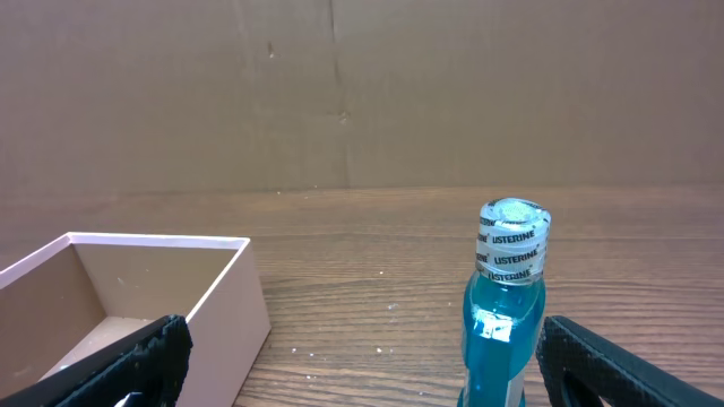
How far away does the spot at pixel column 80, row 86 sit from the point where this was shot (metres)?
0.61 metres

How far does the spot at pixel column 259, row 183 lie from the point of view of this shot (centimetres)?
66 centimetres

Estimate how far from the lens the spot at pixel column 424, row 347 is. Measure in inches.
13 inches

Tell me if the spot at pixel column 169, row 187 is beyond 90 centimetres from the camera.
no

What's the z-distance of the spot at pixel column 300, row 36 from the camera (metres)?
0.54 metres

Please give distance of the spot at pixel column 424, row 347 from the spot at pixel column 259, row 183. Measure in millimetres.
443 millimetres

